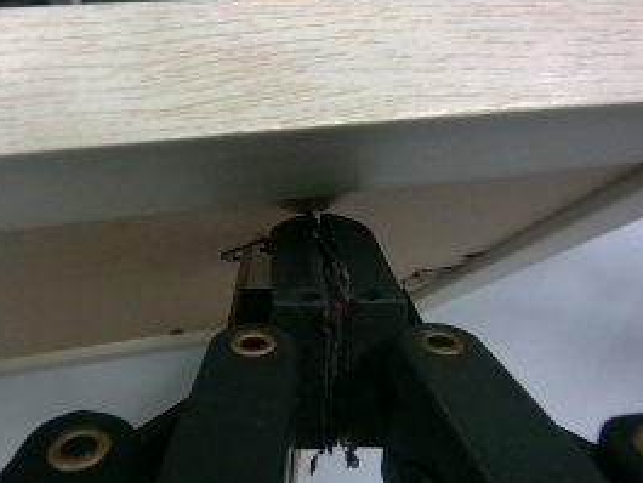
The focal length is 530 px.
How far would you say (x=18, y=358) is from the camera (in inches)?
8.60

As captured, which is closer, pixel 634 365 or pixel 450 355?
pixel 450 355

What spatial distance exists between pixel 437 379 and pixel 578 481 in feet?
0.062

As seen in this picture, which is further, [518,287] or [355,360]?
[518,287]

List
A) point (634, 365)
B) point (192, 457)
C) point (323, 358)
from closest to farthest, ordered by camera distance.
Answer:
point (192, 457)
point (323, 358)
point (634, 365)

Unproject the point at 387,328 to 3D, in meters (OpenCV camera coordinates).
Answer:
(0.009, 0.013, 0.080)

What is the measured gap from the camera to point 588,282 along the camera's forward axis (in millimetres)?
305

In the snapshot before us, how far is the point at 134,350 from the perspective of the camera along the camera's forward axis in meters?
0.234

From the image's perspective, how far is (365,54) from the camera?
0.284 ft

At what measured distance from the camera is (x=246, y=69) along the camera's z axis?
3.12 inches

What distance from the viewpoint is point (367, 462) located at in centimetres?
21.9

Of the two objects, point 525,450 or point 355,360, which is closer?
point 525,450

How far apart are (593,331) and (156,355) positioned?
219 mm

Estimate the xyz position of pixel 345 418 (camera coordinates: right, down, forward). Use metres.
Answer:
(0.004, 0.028, 0.085)

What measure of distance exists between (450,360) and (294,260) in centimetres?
3.1

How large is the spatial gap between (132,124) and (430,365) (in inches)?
2.06

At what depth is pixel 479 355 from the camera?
0.240ft

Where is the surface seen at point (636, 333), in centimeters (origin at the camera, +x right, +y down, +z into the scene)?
(16.0, 4.7, 28.5)

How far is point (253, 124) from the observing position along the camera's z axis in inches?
2.99

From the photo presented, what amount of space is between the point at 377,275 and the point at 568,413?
0.205 m

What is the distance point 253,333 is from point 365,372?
2.0cm

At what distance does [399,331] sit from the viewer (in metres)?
0.079

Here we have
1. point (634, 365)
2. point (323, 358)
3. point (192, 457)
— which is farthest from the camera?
point (634, 365)
